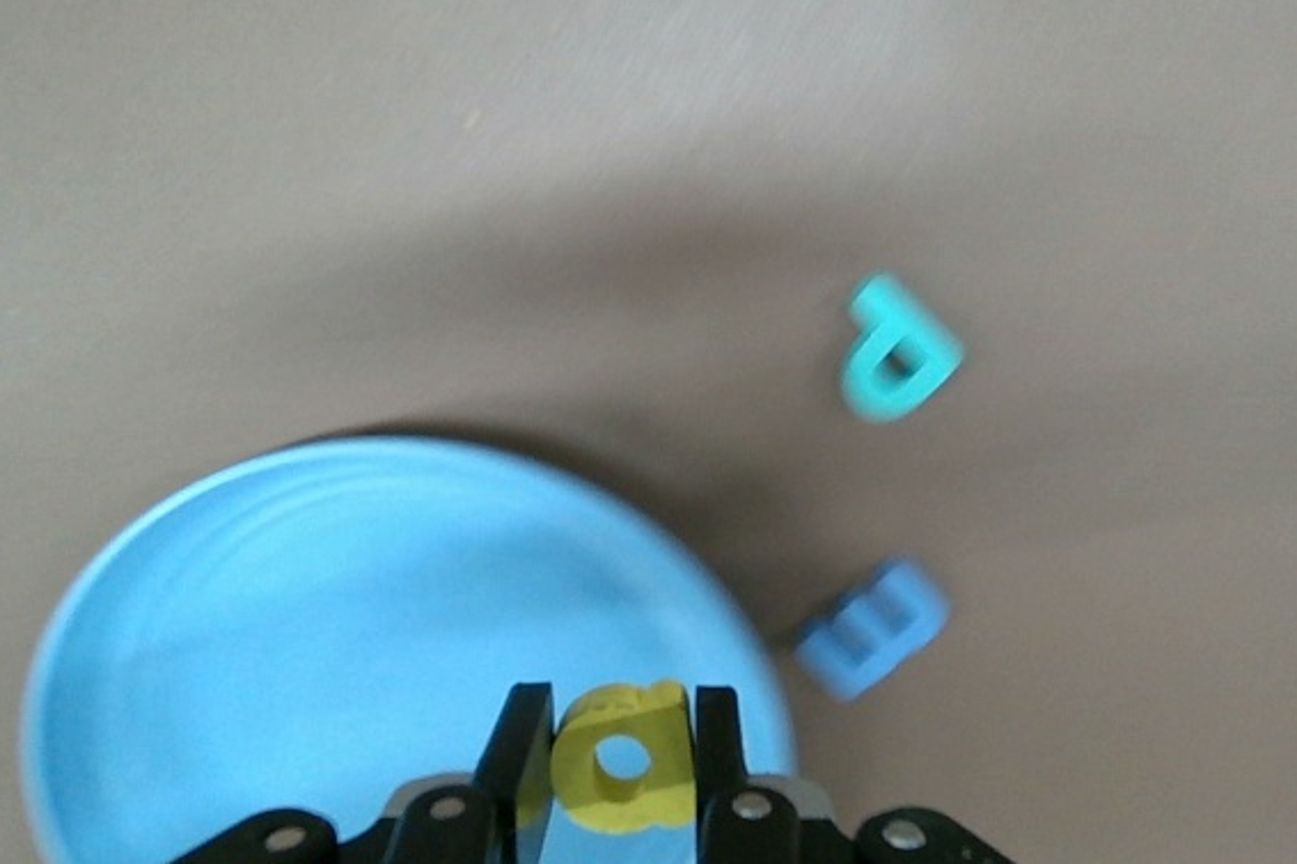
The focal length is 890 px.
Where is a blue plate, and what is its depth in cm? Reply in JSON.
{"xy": [310, 631], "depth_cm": 24.2}
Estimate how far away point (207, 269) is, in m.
0.221
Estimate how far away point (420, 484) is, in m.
0.224
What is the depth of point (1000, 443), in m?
0.234
